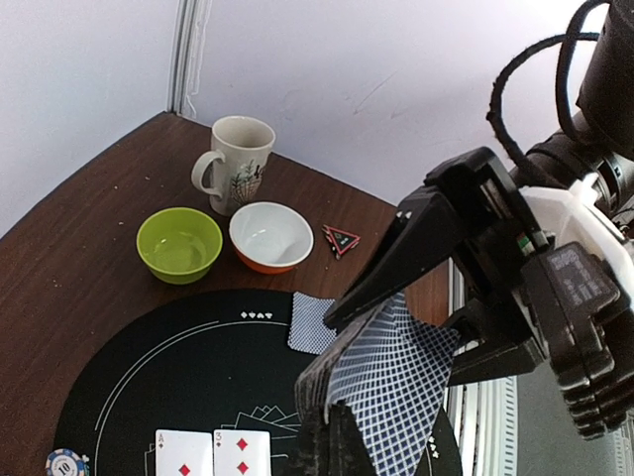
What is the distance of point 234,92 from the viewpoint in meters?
0.667

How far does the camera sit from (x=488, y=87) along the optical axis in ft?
1.722

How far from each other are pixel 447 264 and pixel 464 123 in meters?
0.280

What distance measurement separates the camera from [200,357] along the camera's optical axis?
359mm

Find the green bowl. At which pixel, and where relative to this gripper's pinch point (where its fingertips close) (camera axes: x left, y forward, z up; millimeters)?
(178, 245), offset (207, 342, 56)

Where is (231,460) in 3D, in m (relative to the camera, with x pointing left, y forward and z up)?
(0.100, 0.291, -0.222)

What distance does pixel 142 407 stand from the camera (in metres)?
0.295

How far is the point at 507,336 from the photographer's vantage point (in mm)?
133

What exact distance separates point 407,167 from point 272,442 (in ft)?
1.875

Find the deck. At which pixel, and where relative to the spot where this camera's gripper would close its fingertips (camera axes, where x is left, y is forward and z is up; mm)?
(322,369), offset (2, 10, 13)

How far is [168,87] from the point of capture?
647 mm

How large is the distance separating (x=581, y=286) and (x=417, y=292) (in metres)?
0.498

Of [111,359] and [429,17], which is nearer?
[111,359]

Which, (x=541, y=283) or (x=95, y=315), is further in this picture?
(x=95, y=315)

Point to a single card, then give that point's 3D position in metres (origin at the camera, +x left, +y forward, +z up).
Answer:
(396, 398), at (-0.027, 0.117, -0.057)

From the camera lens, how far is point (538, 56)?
45.2 centimetres

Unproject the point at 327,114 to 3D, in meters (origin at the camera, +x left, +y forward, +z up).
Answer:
(-0.001, 0.651, 0.275)

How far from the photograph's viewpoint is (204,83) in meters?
0.667

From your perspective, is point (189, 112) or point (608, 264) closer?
point (608, 264)
